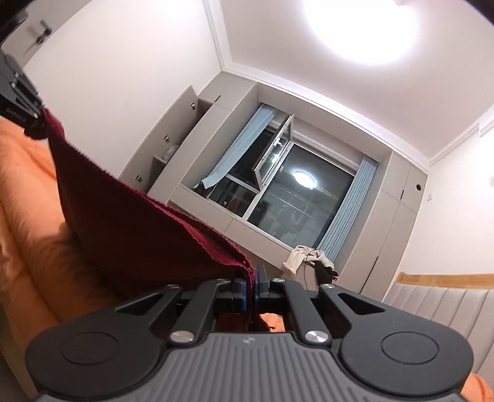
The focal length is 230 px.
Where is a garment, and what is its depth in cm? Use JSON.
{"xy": [301, 254], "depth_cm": 202.0}
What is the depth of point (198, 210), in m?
2.227
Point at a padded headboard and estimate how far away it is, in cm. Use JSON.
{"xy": [438, 297], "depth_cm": 89.0}
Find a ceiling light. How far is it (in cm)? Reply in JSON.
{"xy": [302, 177], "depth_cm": 313.5}
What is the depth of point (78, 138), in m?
1.461
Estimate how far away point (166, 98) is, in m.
2.147
